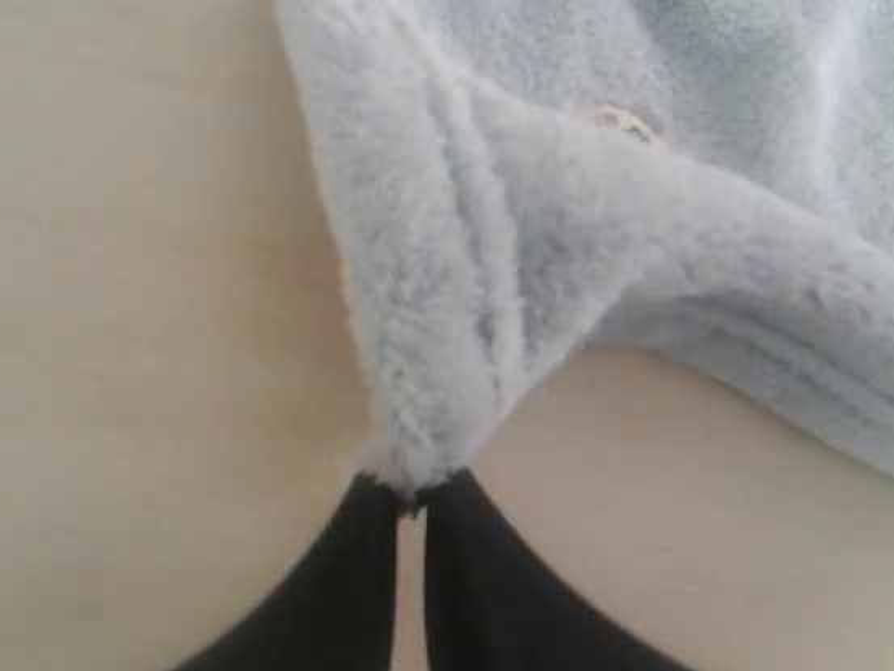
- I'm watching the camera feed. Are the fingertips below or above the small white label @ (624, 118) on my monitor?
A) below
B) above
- A
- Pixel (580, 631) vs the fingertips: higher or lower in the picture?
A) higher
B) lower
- B
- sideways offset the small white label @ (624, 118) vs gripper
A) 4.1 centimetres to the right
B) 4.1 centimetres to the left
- A
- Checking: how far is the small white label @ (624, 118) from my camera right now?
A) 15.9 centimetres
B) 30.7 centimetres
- A
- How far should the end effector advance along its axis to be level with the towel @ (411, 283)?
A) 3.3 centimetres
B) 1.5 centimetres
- A
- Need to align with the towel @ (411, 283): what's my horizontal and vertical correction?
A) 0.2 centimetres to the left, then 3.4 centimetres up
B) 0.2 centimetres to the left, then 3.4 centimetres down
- A
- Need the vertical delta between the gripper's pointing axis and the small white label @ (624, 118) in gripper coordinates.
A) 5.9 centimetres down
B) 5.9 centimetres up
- B
